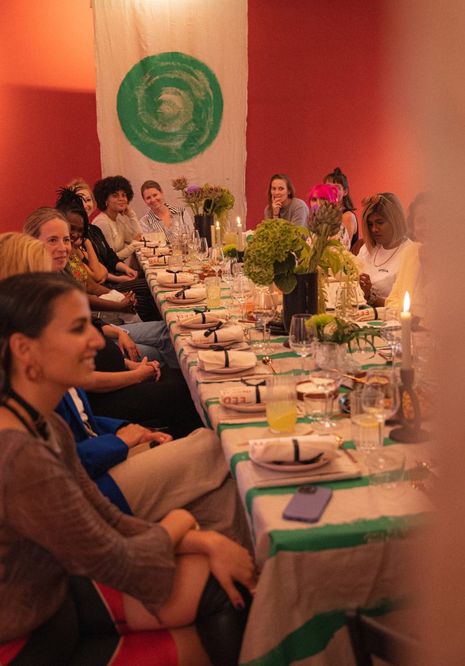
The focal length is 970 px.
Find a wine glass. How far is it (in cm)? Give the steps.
Position in the image: (380, 397)
Edges: (380, 369), (381, 445)
Size in pixels = sqrt((381 - 380)**2 + (445 - 369)**2) = 76 px
Real size ~ 18.7 cm
Depth = focal length * real size / size in pixels = 970 * 18.7 / 76 = 238.7 cm
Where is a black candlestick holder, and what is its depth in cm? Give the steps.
Position in the image: (406, 423)
Edges: (407, 369), (410, 443)
Size in pixels = sqrt((410 - 407)**2 + (443 - 369)**2) = 74 px
Real size ~ 18.9 cm
Depth = focal length * real size / size in pixels = 970 * 18.9 / 74 = 247.7 cm
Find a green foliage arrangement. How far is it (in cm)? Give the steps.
Position in the image: (292, 249)
Edges: (245, 270), (338, 229)
Size in pixels = sqrt((338 - 245)**2 + (270 - 229)**2) = 102 px
Real size ~ 34.4 cm
Depth = focal length * real size / size in pixels = 970 * 34.4 / 102 = 327.1 cm
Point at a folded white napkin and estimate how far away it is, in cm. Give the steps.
Position in the image: (290, 448)
Edges: (249, 451), (334, 445)
Size in pixels = sqrt((334 - 249)**2 + (451 - 445)**2) = 85 px
Real size ~ 20.2 cm
Depth = focal length * real size / size in pixels = 970 * 20.2 / 85 = 230.5 cm
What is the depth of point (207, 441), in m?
2.838
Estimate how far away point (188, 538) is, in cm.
234.6
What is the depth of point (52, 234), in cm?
374.7
